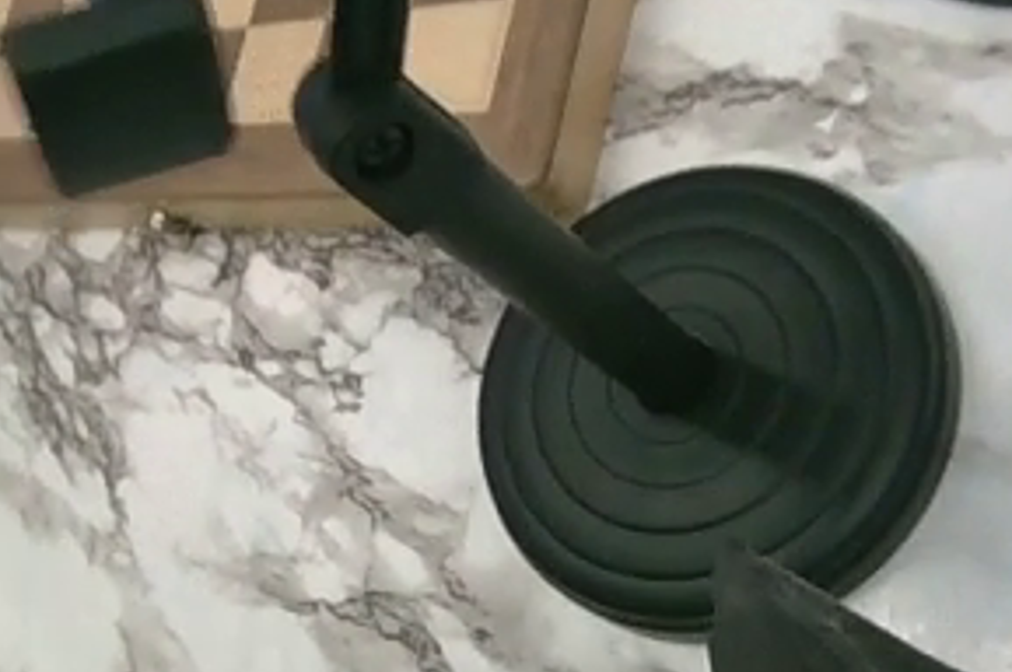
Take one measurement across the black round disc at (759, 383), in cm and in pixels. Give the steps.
Real span ≈ 11.0 cm
Edge pixels: (485, 459), (951, 331)
Span in the image = √((951 - 485)² + (459 - 331)²) = 483 px
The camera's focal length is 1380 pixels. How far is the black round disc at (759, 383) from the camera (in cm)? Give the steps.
Distance from the camera = focal length · real span / span in the image = 1380 · 11.0 / 483 = 31.4 cm
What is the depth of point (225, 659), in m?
0.385
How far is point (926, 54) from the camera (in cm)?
32.0
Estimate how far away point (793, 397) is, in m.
0.297
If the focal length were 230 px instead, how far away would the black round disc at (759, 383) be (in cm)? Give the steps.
Distance from the camera = focal length · real span / span in the image = 230 · 11.0 / 483 = 5.2 cm
